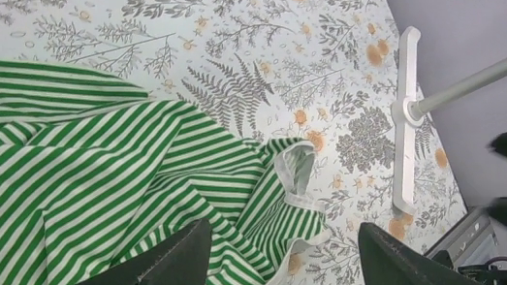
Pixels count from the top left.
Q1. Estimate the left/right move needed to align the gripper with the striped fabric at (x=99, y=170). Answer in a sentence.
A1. Measured sideways from the fingers, the position of the striped fabric is 0.145 metres left.

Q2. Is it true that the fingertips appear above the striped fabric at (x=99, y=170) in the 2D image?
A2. No.

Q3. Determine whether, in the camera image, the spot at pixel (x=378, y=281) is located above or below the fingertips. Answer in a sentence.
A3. The spot at pixel (x=378, y=281) appears below the fingertips in the camera image.

